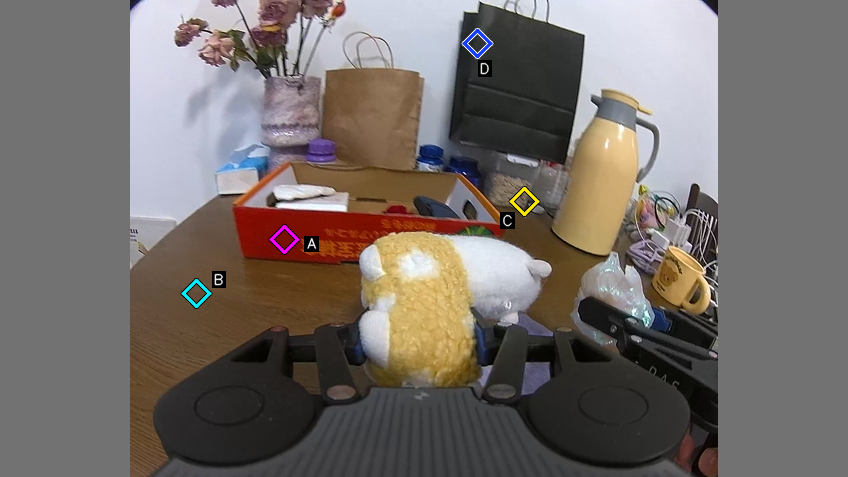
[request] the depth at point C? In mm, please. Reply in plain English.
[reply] I'd estimate 600 millimetres.
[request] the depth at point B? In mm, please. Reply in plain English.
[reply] Roughly 222 millimetres.
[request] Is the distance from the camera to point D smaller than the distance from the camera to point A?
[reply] no
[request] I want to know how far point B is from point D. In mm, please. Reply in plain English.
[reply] Approximately 611 millimetres.
